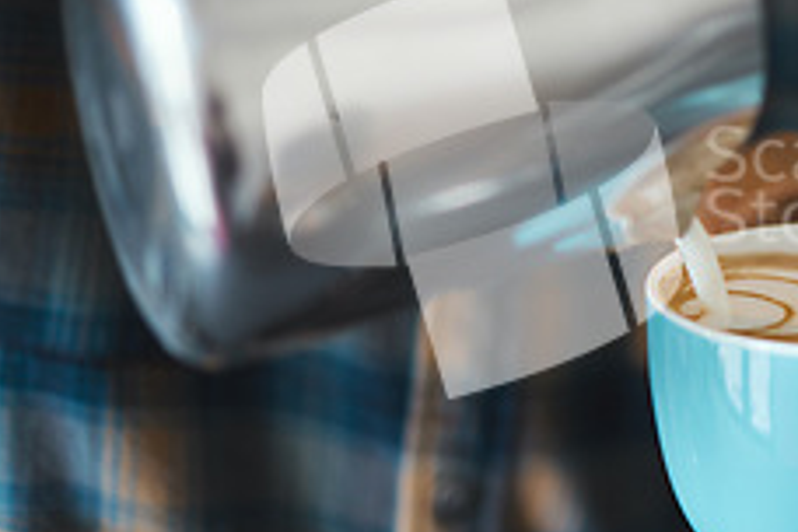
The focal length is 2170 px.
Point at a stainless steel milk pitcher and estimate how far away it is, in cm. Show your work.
Location: (407, 78)
Endpoints: (78, 106), (757, 50)
Span in the image = √((757 - 78)² + (106 - 50)²) = 681 px
Real span ≈ 12.6 cm
Depth = focal length · real span / span in the image = 2170 · 12.6 / 681 = 40.1 cm
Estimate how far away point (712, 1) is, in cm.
43.4
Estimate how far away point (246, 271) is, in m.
0.393
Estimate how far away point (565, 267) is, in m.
0.435
